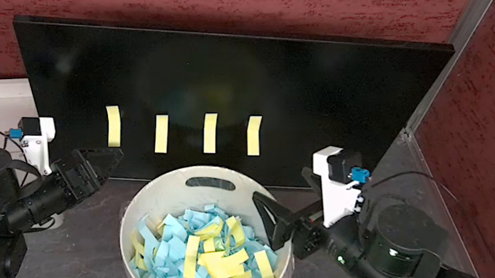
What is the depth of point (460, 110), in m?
1.064
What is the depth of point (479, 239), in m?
0.991
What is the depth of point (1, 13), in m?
1.016
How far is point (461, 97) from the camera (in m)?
1.068
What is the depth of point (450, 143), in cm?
110.5
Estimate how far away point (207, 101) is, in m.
0.946
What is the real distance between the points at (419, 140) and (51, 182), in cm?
108.4
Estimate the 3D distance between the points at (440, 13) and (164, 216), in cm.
80.7
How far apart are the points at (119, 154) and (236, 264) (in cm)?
26.0
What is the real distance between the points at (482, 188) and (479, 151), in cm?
8.4
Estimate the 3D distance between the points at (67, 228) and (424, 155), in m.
0.980
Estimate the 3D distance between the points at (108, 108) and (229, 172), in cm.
22.9
